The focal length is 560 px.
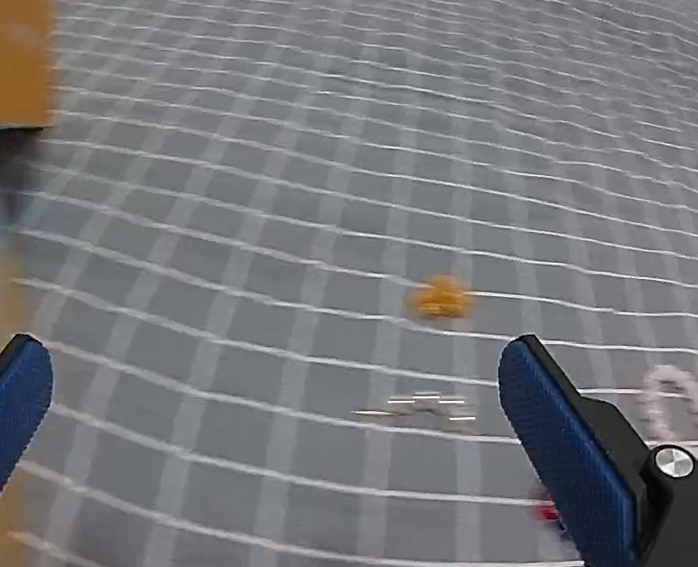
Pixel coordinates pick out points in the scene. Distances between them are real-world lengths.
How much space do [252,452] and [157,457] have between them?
0.159ft

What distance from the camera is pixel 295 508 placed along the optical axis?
26.2 centimetres

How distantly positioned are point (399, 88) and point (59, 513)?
0.48 meters

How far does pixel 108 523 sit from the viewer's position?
0.24 meters

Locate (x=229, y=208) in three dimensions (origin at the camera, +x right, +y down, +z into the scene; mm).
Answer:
(-85, -53, 387)

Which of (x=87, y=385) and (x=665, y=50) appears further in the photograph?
(x=665, y=50)

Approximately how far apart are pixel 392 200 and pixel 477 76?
10.24 inches

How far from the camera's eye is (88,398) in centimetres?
27.2

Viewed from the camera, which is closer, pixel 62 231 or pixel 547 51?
pixel 62 231

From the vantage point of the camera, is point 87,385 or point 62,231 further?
point 62,231

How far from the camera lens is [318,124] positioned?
1.567 ft

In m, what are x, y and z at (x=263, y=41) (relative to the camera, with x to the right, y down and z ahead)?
(-0.091, -0.264, 0.563)

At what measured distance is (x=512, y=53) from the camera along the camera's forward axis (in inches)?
25.29

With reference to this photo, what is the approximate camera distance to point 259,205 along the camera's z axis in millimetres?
395

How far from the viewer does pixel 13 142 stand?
1.290ft

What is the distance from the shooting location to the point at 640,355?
36.1 centimetres

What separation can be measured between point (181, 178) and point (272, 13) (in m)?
0.32

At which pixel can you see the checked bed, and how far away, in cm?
[357,71], 55.1 cm
